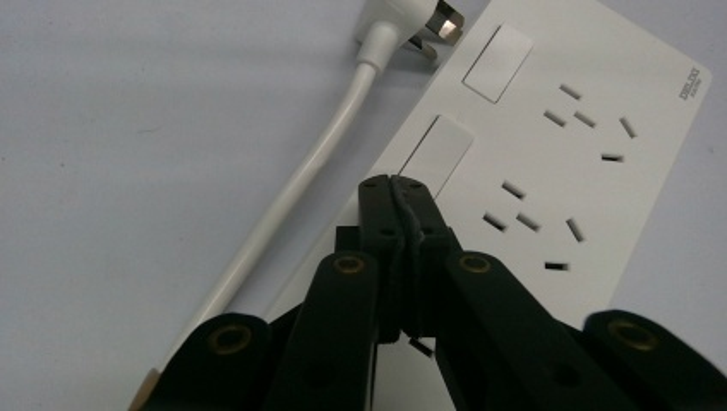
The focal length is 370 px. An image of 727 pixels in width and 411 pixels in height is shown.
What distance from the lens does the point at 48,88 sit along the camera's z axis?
137mm

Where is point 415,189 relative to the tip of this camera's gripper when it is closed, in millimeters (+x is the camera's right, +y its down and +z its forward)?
(3, -6, -19)

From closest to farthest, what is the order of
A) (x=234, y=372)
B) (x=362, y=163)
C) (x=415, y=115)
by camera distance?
(x=234, y=372), (x=415, y=115), (x=362, y=163)

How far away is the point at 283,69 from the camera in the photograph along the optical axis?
14.7 centimetres

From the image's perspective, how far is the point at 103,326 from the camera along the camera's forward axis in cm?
12.1

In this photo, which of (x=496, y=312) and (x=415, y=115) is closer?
(x=496, y=312)

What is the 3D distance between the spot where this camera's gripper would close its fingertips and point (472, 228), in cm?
2.4

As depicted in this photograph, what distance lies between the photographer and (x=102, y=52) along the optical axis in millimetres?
142

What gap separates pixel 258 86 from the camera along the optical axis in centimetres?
14.4

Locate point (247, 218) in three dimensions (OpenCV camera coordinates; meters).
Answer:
(-0.041, 0.004, 0.133)

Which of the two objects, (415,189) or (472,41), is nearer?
(415,189)

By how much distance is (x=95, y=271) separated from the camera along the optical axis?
0.407 feet

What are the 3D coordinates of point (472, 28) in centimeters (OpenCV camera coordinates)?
(3.8, -6.3, 13.1)

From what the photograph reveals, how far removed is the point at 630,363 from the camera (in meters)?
0.055

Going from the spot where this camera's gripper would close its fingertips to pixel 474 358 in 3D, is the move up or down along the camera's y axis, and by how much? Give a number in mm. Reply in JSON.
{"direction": "down", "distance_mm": 25}

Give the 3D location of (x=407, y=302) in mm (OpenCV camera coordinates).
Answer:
(10, 22, 83)

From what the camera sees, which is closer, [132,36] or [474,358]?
[474,358]

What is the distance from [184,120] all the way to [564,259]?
0.140 m

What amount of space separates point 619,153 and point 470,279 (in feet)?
0.301

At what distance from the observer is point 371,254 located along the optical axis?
0.078 m

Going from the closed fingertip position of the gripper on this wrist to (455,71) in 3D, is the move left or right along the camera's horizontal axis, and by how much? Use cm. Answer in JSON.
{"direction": "right", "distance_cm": 2.1}

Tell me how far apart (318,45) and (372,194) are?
0.289 ft

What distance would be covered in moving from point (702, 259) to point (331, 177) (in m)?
0.147

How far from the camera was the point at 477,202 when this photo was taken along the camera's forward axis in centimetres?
11.6

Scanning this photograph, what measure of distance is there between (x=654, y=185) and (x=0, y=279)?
0.218 metres

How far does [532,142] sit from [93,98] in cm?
15.8

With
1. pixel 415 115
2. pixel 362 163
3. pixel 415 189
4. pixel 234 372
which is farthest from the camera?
pixel 362 163
